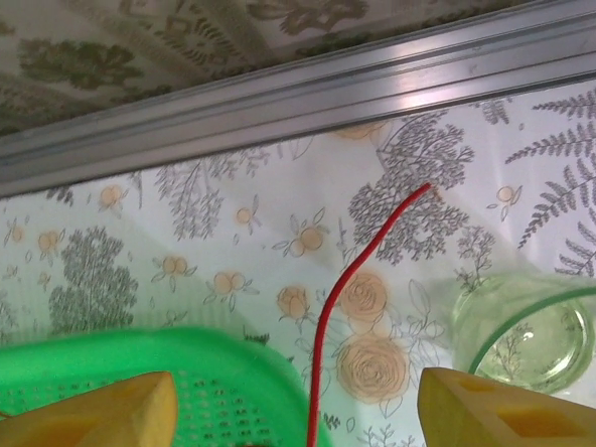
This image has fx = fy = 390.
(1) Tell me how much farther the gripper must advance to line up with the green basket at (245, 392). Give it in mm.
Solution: 30 mm
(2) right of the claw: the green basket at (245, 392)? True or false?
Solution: false
